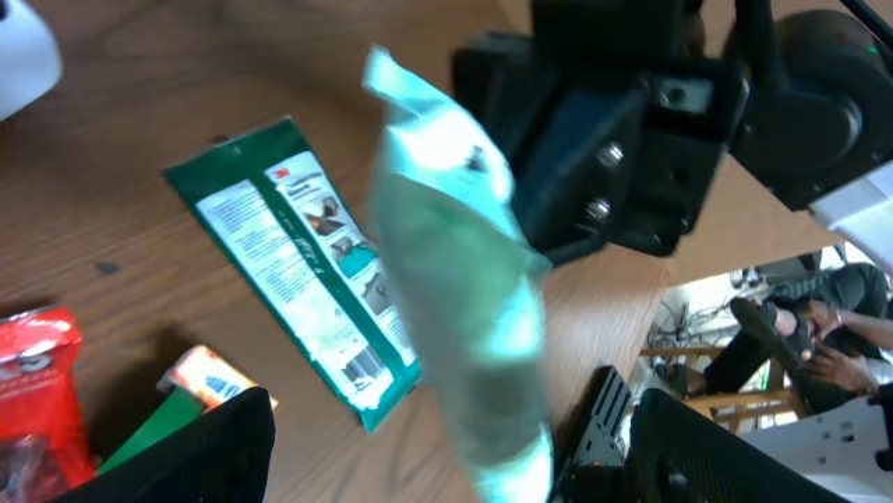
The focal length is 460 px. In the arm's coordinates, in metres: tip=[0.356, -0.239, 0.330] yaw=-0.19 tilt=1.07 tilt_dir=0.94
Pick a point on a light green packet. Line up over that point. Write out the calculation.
Light green packet: pixel (256, 189)
Going straight down, the gripper lands at: (170, 454)
Error right in the picture: about 0.013 m
Error up in the picture: about 0.233 m
Picture right, in the arm's axes = (cos(yaw), sin(yaw)) = (cos(-0.19), sin(-0.19)) = (0.982, -0.189)
Picture up, in the arm's axes = (-sin(yaw), cos(yaw)) = (0.189, 0.982)
Move = error right * picture right + error up * picture up = 0.013 * (0.982, -0.189) + 0.233 * (0.189, 0.982) = (0.057, 0.226) m
New position = tip + move = (0.356, -0.239) + (0.057, 0.226) = (0.413, -0.013) m
Length of the move = sqrt(0.057^2 + 0.226^2) = 0.233 m
Already lined up (within 0.02 m)? 0.233 >= 0.02, so no
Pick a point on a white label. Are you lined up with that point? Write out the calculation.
White label: pixel (237, 214)
Going straight down, the gripper lands at: (170, 454)
Error right in the picture: about 0.004 m
Error up in the picture: about 0.202 m
Picture right, in the arm's axes = (cos(yaw), sin(yaw)) = (cos(-0.19), sin(-0.19)) = (0.982, -0.189)
Picture up, in the arm's axes = (-sin(yaw), cos(yaw)) = (0.189, 0.982)
Move = error right * picture right + error up * picture up = 0.004 * (0.982, -0.189) + 0.202 * (0.189, 0.982) = (0.042, 0.198) m
New position = tip + move = (0.356, -0.239) + (0.042, 0.198) = (0.398, -0.041) m
Length of the move = sqrt(0.042^2 + 0.198^2) = 0.202 m
Lined up (within 0.02 m)? 0.202 >= 0.02, so no
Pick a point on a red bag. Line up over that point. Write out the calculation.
Red bag: pixel (45, 454)
Going straight down, the gripper lands at: (170, 454)
Error right in the picture: about -0.071 m
Error up in the picture: about -0.002 m
Picture right, in the arm's axes = (cos(yaw), sin(yaw)) = (cos(-0.19), sin(-0.19)) = (0.982, -0.189)
Picture up, in the arm's axes = (-sin(yaw), cos(yaw)) = (0.189, 0.982)
Move = error right * picture right + error up * picture up = -0.071 * (0.982, -0.189) + (-0.002) * (0.189, 0.982) = (-0.070, 0.011) m
New position = tip + move = (0.356, -0.239) + (-0.070, 0.011) = (0.286, -0.228) m
Length of the move = sqrt((-0.070)^2 + 0.011^2) = 0.071 m
Already lined up (within 0.02 m)? 0.071 >= 0.02, so no
